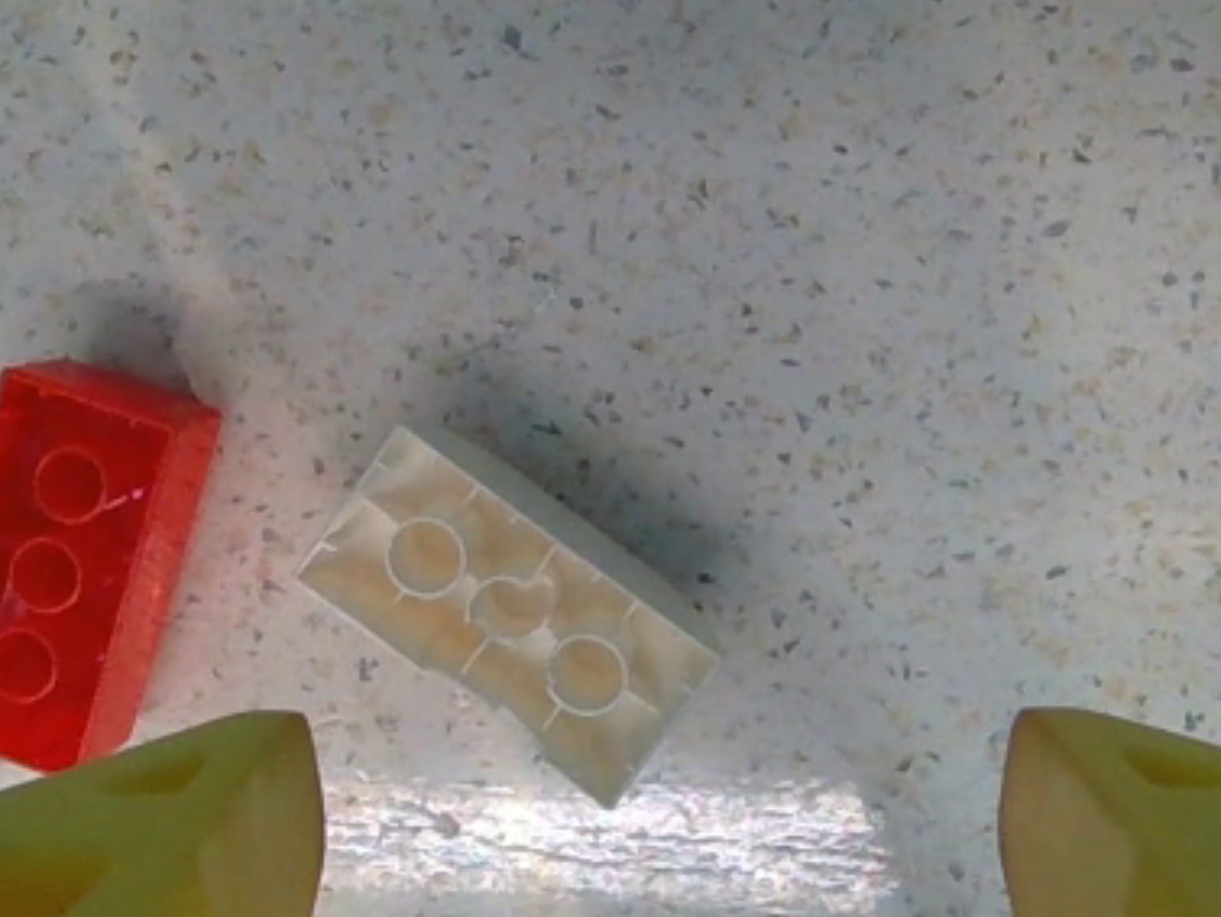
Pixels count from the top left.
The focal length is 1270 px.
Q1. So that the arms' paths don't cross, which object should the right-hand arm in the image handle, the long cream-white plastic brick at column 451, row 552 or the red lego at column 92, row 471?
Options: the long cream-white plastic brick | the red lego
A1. the long cream-white plastic brick

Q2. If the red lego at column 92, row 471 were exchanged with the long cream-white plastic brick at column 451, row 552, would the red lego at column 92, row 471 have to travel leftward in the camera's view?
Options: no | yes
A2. no

